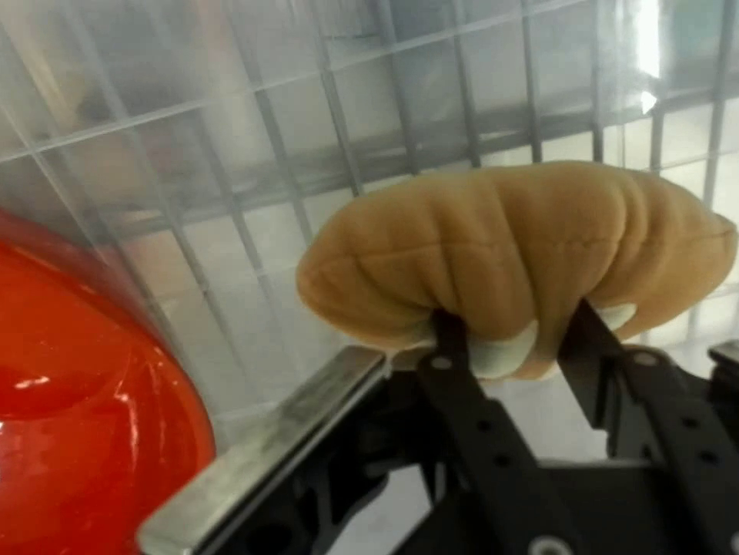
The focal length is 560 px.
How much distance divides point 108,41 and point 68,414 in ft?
0.477

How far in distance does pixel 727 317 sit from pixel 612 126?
0.361 ft

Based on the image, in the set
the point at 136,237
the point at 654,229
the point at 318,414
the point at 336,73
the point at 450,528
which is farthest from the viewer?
the point at 136,237

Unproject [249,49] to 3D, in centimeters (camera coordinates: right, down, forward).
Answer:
(-3.3, -6.4, 16.4)

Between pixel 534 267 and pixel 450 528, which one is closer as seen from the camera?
pixel 450 528

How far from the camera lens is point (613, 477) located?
89 mm

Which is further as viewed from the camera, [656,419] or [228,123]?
[228,123]

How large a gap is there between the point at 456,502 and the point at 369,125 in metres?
0.123

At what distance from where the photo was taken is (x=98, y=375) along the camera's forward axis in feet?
0.734

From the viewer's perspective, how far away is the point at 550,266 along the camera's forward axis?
0.475 feet

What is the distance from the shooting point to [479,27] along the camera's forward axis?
0.162 meters

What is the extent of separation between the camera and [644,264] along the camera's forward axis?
0.147 meters

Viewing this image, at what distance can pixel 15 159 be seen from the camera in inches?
7.03

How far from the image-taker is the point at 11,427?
0.770 feet

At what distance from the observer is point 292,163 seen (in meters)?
0.183

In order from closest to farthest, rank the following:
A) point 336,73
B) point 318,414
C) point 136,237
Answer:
point 318,414 < point 336,73 < point 136,237

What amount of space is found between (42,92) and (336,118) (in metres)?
0.082

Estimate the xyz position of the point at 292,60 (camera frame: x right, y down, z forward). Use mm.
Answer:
(-22, -62, 165)

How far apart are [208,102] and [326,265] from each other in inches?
2.44

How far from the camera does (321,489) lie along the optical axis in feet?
0.308

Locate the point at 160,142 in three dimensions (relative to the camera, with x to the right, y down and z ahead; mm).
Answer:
(-63, -41, 178)

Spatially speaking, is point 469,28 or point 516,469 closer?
point 516,469

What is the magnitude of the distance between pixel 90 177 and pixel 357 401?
122 mm
